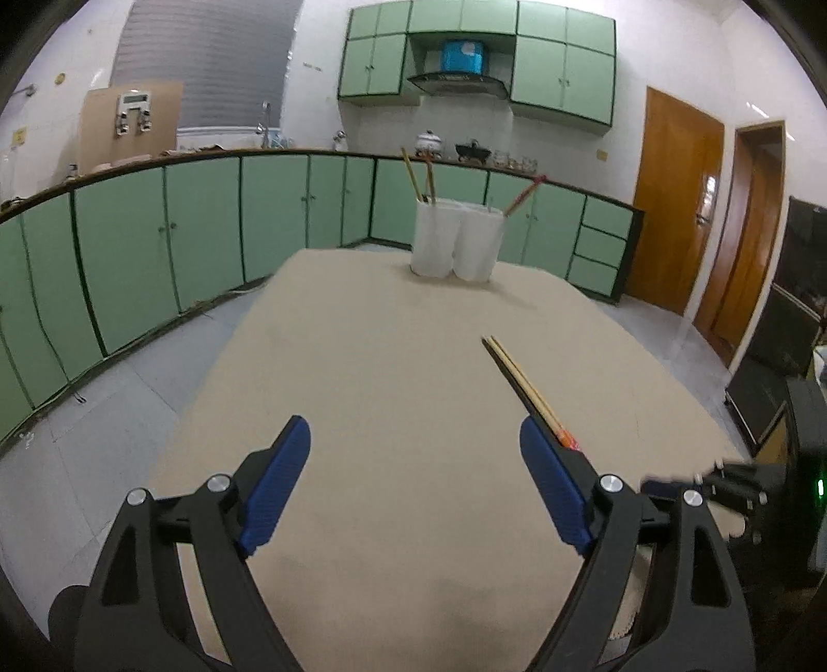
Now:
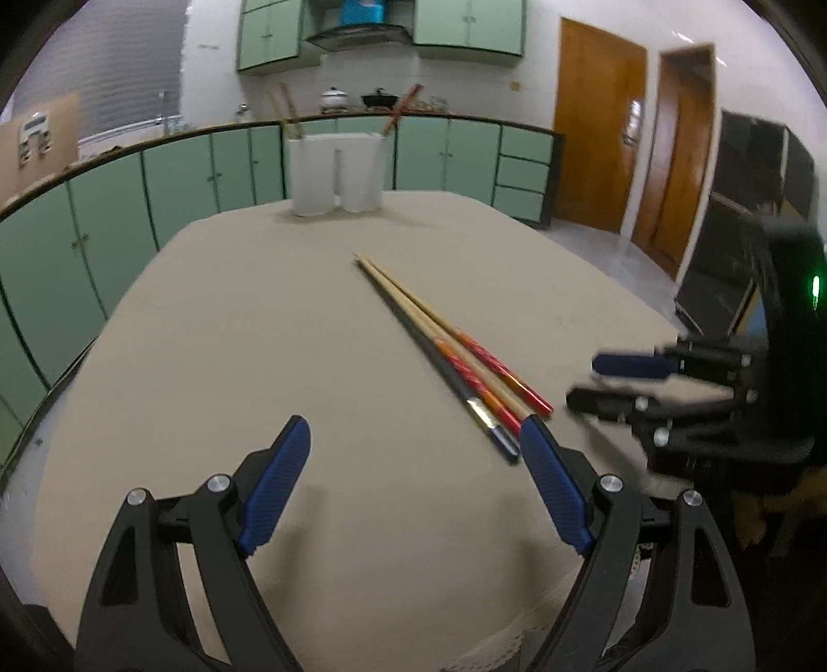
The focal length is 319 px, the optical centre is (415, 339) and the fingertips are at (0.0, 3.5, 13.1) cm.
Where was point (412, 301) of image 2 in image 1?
[533, 390]
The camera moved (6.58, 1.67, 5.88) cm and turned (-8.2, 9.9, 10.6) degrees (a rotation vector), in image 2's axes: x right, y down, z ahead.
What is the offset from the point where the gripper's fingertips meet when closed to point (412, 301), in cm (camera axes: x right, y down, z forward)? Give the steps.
Match in image 1: (533, 390)
Lens distortion: too large to triangulate
Depth ≈ 25.4 cm
Right of the camera = (x − centre x) × depth ÷ focal length = (412 − 415) × 25.4 ÷ 319 = -0.2 cm
Down from the camera = (y − centre y) × depth ÷ focal length = (301 − 339) × 25.4 ÷ 319 = -3.0 cm
From the fingertips = (right, down, depth) − fingertips = (-0.2, -3.0, 25.4) − (0.0, 3.5, 13.1) = (-0.2, -6.5, 12.3) cm
If I closed now, would that point be between the fingertips? no
